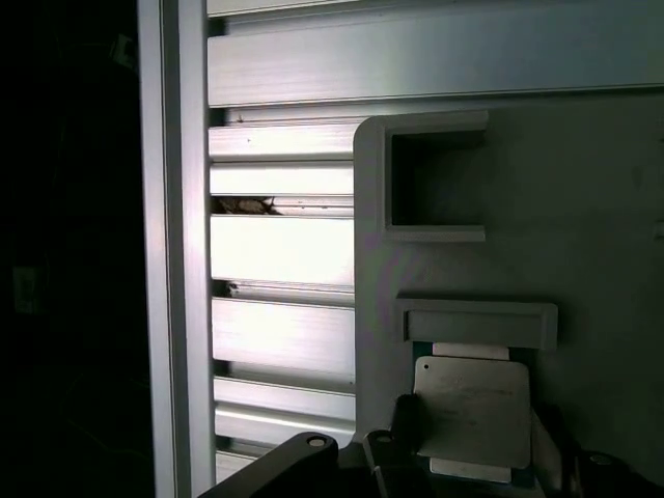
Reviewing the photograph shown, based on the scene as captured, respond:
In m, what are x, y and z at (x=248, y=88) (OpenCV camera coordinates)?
(-0.035, -0.073, 0.178)

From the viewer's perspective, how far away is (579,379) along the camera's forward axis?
0.144 meters

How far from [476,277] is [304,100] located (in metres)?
0.100

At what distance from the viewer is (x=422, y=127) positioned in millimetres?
121

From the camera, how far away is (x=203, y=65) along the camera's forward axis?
18.0cm

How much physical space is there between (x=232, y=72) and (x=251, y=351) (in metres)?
0.125

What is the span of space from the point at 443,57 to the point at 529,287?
0.299 ft

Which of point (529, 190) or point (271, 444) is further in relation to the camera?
point (271, 444)

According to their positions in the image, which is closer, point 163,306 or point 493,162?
point 493,162

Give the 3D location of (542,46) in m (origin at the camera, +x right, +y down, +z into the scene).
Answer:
(0.075, -0.075, 0.144)

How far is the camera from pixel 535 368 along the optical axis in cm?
15.2

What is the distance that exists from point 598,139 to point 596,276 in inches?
1.81

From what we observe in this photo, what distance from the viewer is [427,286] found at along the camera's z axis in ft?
0.501

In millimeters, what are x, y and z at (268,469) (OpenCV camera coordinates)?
(-15, 52, 100)

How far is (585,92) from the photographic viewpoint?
0.467 ft

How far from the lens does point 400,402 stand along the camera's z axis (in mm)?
158

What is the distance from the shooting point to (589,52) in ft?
0.458

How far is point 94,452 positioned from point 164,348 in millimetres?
1404

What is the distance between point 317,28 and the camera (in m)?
0.168

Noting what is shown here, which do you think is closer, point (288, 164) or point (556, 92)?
point (556, 92)
